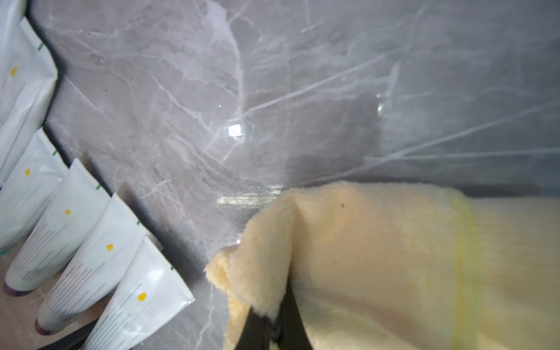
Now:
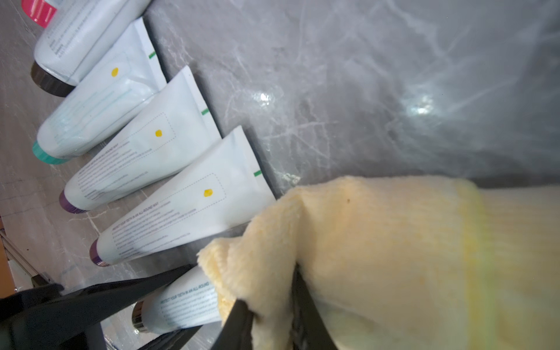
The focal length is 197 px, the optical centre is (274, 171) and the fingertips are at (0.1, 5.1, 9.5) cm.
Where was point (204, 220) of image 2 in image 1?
[113, 269]
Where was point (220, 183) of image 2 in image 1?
[116, 237]
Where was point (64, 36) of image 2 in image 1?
out of view
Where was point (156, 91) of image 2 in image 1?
[62, 179]
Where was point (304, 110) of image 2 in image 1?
[156, 173]
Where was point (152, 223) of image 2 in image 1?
[74, 285]
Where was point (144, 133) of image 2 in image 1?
[57, 214]
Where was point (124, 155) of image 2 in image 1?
[46, 235]
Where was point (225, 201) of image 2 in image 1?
[124, 250]
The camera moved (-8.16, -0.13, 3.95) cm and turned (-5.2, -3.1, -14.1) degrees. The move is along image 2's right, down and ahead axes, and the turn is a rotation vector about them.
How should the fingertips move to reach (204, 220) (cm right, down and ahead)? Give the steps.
Match in image 1: (113, 269)
Lens distortion: small
With the camera's turn undone = (113, 269) rotated by (5.2, 3.1, 14.1) degrees = (119, 207)
Parallax in x = 119 - 204 = -85 px
Pixels from centre = 119 - 274 = -155 px
Depth = (focal length · move right - pixels from centre · move ahead) / parallax = (197 · (-8.16) - (-155) · 3.95) / (-85) = (-1607.52 - (-612.25)) / (-85) = -995.27 / (-85) = 11.7 cm
Right of the camera ≈ -4.2 cm
Down from the camera ≈ 2.7 cm
Offset = (right, down, depth) - fingertips = (-4.2, 2.7, 11.7) - (0.1, 5.1, 9.5) = (-4.3, -2.4, 2.2) cm
Would closing now pinch that exact spot? no
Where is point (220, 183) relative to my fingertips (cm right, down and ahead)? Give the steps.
Match in image 1: (116, 237)
Lens distortion: small
With the camera's turn undone = (116, 237) rotated by (5.2, 3.1, 14.1) degrees = (127, 179)
Parallax in x = 127 - 220 = -93 px
Pixels from centre = 127 - 274 = -147 px
Depth = (focal length · move right - pixels from centre · move ahead) / parallax = (197 · (-8.16) - (-147) · 3.95) / (-93) = (-1607.52 - (-580.65)) / (-93) = -1026.87 / (-93) = 11.0 cm
Right of the camera = (x - centre x) · depth / focal length = (220 - 274) · 11.0 / 197 = -3.0 cm
Down from the camera = (y - centre y) · depth / focal length = (183 - 171) · 11.0 / 197 = 0.7 cm
Offset = (right, down, depth) - fingertips = (-3.0, 0.7, 11.0) - (0.1, 5.1, 9.5) = (-3.1, -4.4, 1.5) cm
Would closing now pinch that exact spot? no
